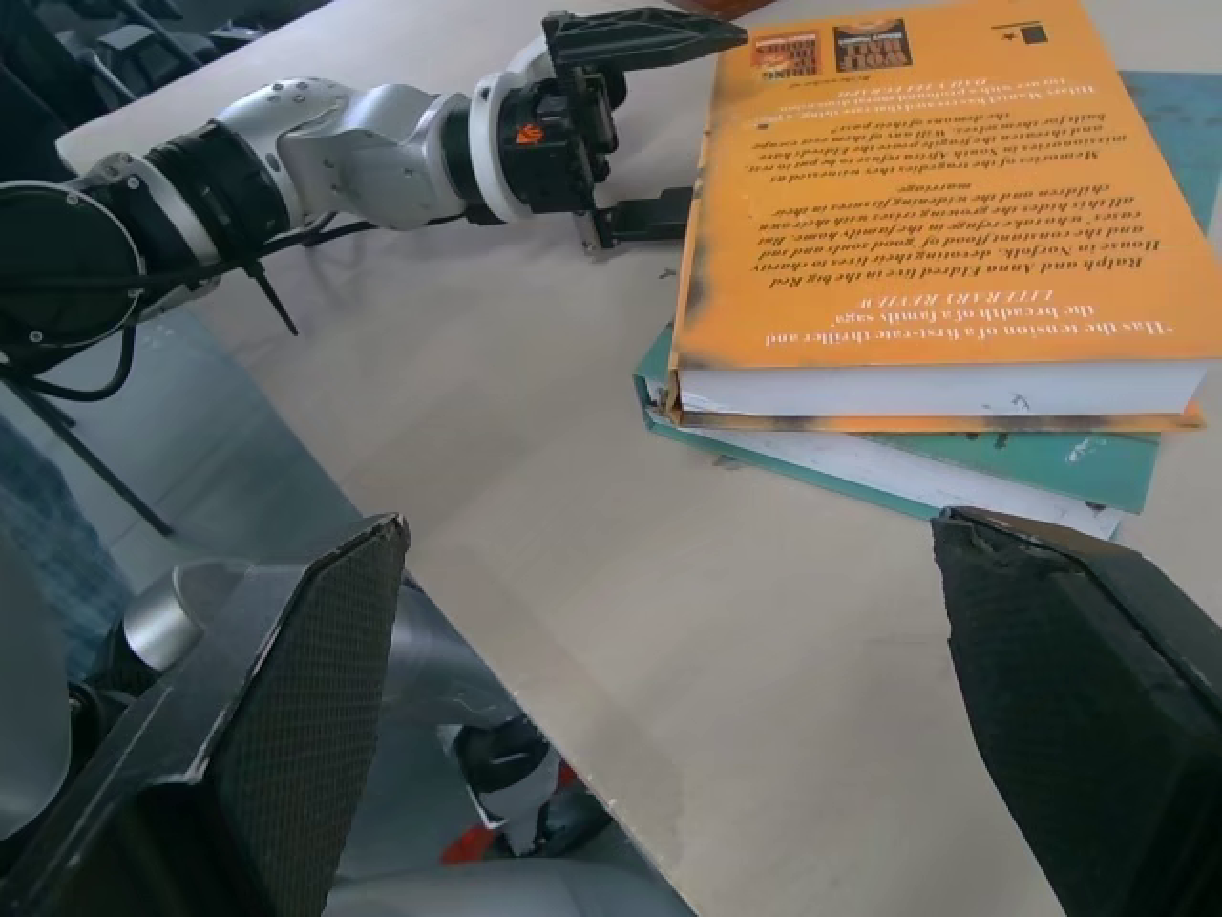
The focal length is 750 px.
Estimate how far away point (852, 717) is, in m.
0.221
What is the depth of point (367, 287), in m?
0.406
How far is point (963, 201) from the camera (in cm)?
25.6
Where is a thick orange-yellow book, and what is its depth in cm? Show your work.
Pixel: (944, 228)
Edge pixels: (692, 214), (1190, 214)
Span in pixels = 1190 - 692 = 498 px
Actual span ≈ 16.0 cm
Depth = focal length · actual span / span in pixels = 750 · 16.0 / 498 = 24.1 cm
